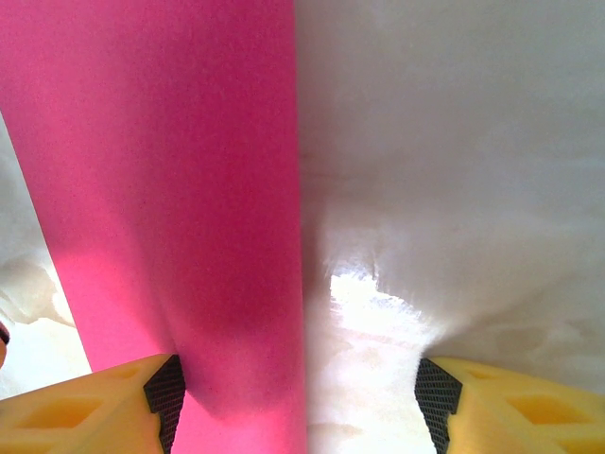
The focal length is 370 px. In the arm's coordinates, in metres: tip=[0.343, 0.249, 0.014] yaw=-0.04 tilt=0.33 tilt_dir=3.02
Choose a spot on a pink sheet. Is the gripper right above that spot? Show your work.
Pink sheet: at (149, 111)
Spot straight below the gripper: (311, 358)
Offset right in the image ≈ -0.034 m
Offset up in the image ≈ 0.062 m
Image right, in the arm's axes = (cos(yaw), sin(yaw)) = (cos(-0.04), sin(-0.04)) = (0.999, -0.040)
Image up, in the arm's axes = (-sin(yaw), cos(yaw)) = (0.040, 0.999)
Move = offset right · image right + offset up · image up = -0.034 · (0.999, -0.040) + 0.062 · (0.040, 0.999) = (-0.031, 0.063) m
Target = tip + move = (0.343, 0.249) + (-0.031, 0.063) = (0.312, 0.312) m
Length of the move = √((-0.031)² + 0.063²) = 0.070 m
Lined up (within 0.02 m)? 0.070 ≥ 0.02, so no
